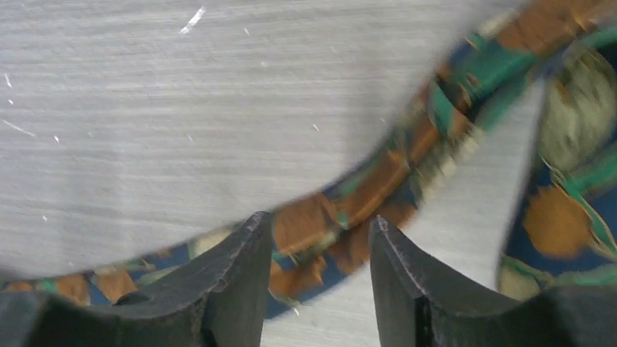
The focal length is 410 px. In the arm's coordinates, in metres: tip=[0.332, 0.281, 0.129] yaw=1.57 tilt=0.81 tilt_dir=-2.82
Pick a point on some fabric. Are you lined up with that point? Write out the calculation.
Fabric: at (605, 68)
Where the gripper would land, going straight down: (373, 186)
Error right in the picture ≈ 0.110 m
Error up in the picture ≈ 0.061 m
Picture right, in the arm's axes = (cos(yaw), sin(yaw)) = (cos(1.57), sin(1.57)) = (0.001, 1.000)
Picture up, in the arm's axes = (-sin(yaw), cos(yaw)) = (-1.000, 0.001)
Move = error right × picture right + error up × picture up = 0.110 × (0.001, 1.000) + 0.061 × (-1.000, 0.001) = (-0.061, 0.110) m
Target = tip + move = (0.332, 0.281) + (-0.061, 0.110) = (0.271, 0.391) m
Distance to move = √((-0.061)² + 0.110²) = 0.126 m
Lined up (within 0.02 m)? 0.126 ≥ 0.02, so no
